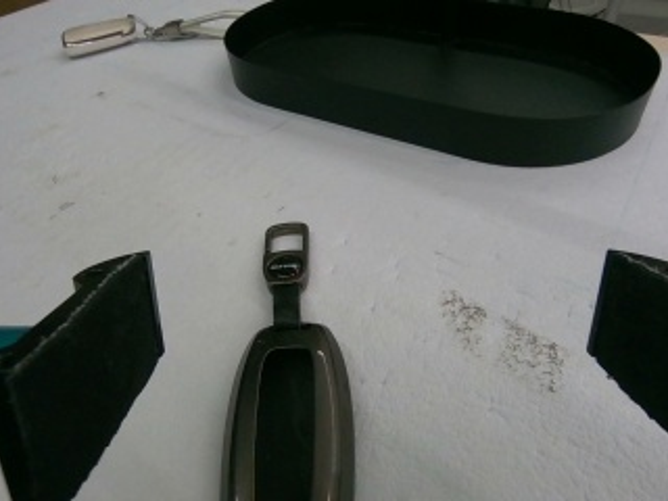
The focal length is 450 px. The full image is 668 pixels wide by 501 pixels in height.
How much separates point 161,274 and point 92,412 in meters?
0.148

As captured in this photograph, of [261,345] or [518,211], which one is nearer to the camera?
[261,345]

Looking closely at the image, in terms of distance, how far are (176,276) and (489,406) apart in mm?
144

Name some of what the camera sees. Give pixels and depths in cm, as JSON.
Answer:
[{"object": "black tray", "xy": [447, 72], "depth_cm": 32.9}]

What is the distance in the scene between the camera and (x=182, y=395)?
167mm

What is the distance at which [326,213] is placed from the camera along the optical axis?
23.2 centimetres

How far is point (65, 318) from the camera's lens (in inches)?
2.57

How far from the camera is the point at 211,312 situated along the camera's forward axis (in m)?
0.193

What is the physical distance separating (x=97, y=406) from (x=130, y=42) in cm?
45.1

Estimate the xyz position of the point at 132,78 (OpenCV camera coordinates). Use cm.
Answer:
(-16.7, -14.3, 37.0)

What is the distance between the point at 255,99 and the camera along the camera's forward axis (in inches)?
12.59

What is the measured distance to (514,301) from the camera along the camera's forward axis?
7.34 inches

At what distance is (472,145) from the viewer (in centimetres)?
24.9

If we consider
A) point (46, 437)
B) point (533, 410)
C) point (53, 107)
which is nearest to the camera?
point (46, 437)

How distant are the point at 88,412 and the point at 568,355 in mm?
159

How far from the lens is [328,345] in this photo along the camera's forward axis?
0.161 m

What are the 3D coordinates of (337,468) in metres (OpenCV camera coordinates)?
(0.001, 0.064, 0.131)

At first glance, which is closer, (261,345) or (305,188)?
(261,345)
